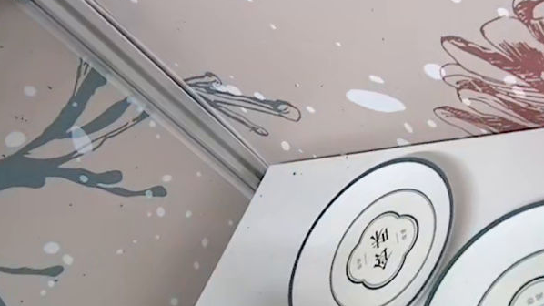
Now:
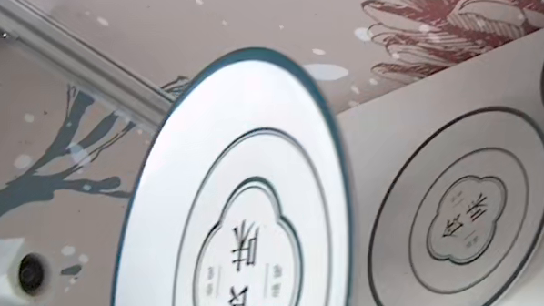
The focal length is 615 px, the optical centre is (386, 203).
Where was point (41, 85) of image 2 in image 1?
[49, 55]
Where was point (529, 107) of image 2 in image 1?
out of view
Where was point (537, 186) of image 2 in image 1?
out of view
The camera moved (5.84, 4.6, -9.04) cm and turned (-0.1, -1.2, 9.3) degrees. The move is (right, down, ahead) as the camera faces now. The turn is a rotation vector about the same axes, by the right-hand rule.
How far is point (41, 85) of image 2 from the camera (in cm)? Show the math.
Same point in image 1: (49, 55)
Lens distortion: small, but non-square pixels can throw off triangulation
Depth by eye ~ 76.6 cm
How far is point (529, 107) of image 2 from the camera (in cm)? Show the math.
Same point in image 1: out of view, so can't triangulate
Depth by eye ~ 49.1 cm
